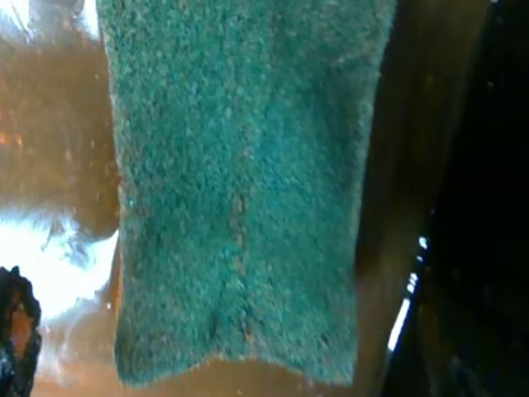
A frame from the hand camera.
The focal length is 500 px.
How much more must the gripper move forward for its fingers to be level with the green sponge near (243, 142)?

0.4 in forward.

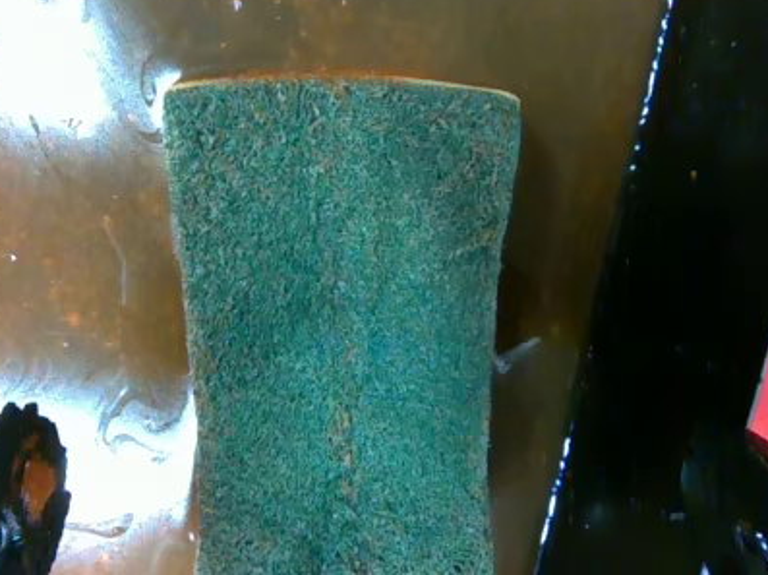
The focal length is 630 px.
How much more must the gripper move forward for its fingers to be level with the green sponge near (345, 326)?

0.4 in forward.

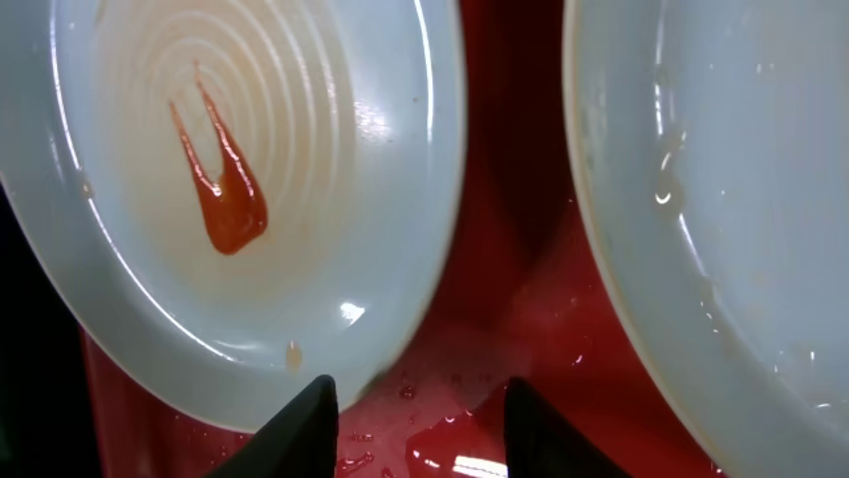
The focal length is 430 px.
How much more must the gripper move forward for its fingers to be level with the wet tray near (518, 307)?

0.6 in forward.

